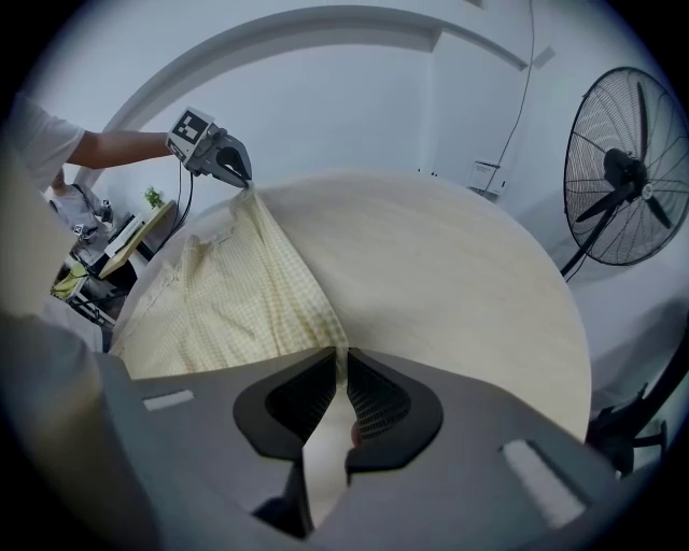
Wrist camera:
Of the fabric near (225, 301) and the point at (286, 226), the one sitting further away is the point at (286, 226).
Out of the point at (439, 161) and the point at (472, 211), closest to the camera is the point at (472, 211).
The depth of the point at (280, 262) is 21.7 centimeters.
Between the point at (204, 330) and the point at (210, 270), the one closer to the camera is the point at (204, 330).
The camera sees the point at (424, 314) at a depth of 17.0 centimeters.
